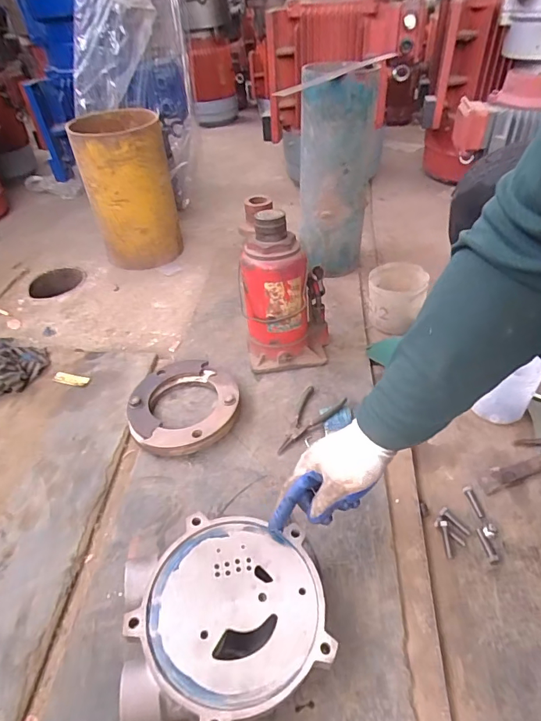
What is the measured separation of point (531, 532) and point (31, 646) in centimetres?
65.3

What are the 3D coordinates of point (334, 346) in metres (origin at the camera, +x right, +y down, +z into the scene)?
(0.130, -0.028, 0.876)

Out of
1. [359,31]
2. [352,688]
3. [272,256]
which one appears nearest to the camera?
[352,688]

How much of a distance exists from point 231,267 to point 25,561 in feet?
2.613

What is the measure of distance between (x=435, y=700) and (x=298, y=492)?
254 mm

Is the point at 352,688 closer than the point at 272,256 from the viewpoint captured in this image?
Yes

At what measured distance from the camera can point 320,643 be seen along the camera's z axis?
441 millimetres

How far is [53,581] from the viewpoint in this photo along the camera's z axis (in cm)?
55.8

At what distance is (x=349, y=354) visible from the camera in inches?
33.54

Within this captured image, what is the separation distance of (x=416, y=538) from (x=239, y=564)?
247 millimetres

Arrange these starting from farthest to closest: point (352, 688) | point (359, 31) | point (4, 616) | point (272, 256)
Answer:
point (359, 31), point (272, 256), point (4, 616), point (352, 688)

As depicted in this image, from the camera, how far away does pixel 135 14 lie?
1.001 m

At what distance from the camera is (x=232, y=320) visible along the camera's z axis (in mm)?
975

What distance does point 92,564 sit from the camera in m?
0.578

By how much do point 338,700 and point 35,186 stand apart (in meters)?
1.790

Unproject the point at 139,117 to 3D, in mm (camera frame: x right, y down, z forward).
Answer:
(-331, -618, 1087)

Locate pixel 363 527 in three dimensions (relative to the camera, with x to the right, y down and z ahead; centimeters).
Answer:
(12.8, 22.8, 58.6)

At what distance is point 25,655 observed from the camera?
19.74 inches

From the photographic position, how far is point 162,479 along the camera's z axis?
0.667 metres

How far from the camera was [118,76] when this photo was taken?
109.6cm

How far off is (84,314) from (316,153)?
2.117 ft

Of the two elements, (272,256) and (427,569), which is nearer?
(427,569)

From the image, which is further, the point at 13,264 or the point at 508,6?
the point at 13,264
